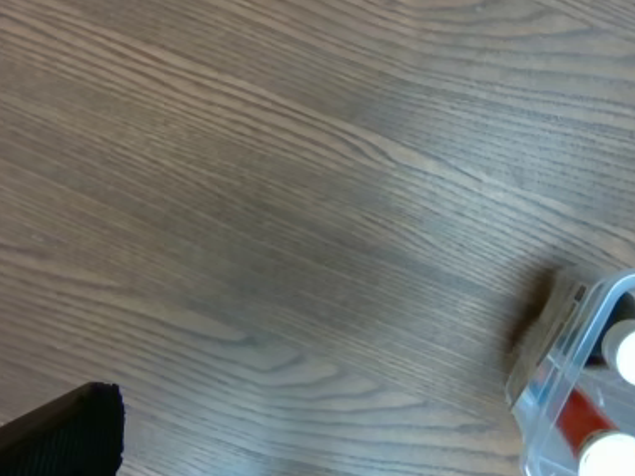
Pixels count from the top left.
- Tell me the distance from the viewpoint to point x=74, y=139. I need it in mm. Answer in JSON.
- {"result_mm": 388}
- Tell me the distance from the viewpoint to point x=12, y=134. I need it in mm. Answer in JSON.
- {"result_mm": 392}
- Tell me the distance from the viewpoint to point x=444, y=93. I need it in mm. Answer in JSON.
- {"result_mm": 357}
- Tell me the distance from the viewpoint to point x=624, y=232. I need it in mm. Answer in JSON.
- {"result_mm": 354}
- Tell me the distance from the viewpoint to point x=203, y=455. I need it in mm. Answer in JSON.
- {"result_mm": 402}
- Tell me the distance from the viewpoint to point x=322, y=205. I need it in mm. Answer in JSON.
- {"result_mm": 374}
